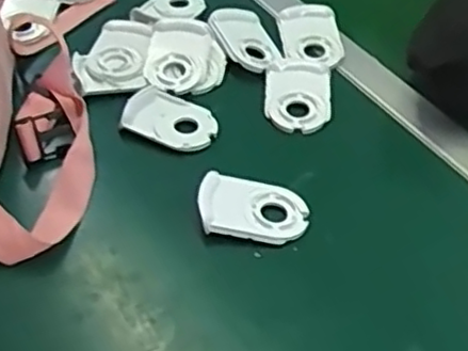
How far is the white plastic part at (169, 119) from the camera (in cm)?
63.9
